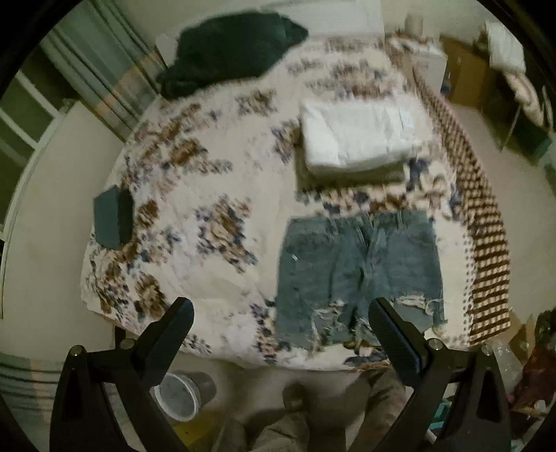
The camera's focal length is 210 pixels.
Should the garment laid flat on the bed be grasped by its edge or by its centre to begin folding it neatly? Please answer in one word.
Edge
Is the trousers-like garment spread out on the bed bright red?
No, it is dark blue-grey.
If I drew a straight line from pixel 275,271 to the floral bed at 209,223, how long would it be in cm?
approximately 30.0cm
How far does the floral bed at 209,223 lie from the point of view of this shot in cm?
approximately 72.7cm
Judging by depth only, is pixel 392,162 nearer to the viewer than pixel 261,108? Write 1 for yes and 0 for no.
1
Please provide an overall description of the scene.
The photo is a wide-angle, fisheye view of a room, dominated by a bed with a pale, floral-patterned cover. Several pieces of fabric and other items rest on the bed, and curtains hang along the left side. The dark jaws of two grippers reach in from the bottom, where a person's legs and feet also appear to be visible.
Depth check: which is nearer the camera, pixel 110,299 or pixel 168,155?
pixel 110,299
